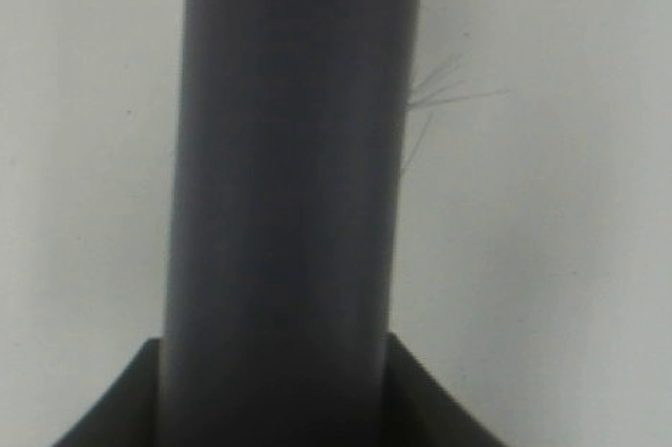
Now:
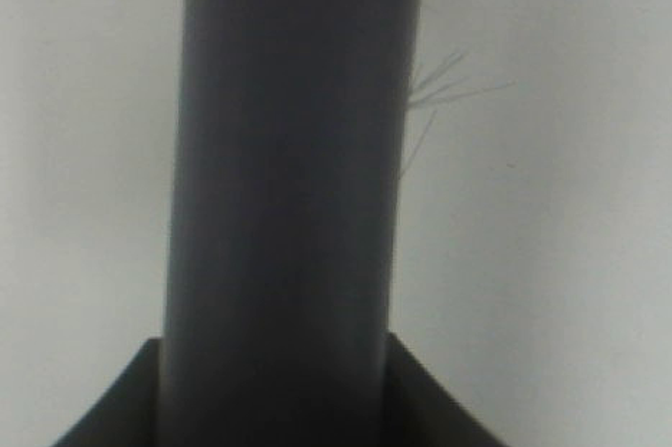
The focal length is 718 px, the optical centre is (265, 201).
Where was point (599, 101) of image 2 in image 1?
[653, 207]
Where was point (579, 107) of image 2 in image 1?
[635, 211]
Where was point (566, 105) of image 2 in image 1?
[623, 210]
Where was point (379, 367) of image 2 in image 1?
on the gripper
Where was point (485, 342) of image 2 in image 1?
[558, 437]
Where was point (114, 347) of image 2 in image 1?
hidden
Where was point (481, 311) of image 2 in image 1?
[553, 405]
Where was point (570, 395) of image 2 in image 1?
out of view
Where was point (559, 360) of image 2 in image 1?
out of view
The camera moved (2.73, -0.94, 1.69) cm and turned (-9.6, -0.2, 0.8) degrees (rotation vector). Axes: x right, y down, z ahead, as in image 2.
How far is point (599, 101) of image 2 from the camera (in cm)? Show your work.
Match in image 1: (653, 207)
Lens distortion: small
With the camera's turn undone = (653, 207) rotated by (9.6, 0.2, -0.8) degrees = (661, 80)
Shift in x = 661 - 599 = 62 px
Pixels from centre = 661 - 265 = 396 px
Depth = (focal length · move right - pixels from centre · move ahead) / shift = (718 · 2.73 - 396 · 1.69) / 62 = (1960.14 - 669.24) / 62 = 1290.9 / 62 = 20.8 cm
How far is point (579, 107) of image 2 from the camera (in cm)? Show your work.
Match in image 1: (635, 211)
Lens distortion: small
With the camera's turn undone = (635, 211) rotated by (9.6, 0.2, -0.8) degrees = (642, 84)
Shift in x = 642 - 579 = 63 px
Pixels from centre = 642 - 265 = 377 px
Depth = (focal length · move right - pixels from centre · move ahead) / shift = (718 · 2.73 - 377 · 1.69) / 63 = (1960.14 - 637.13) / 63 = 1323.01 / 63 = 21.0 cm
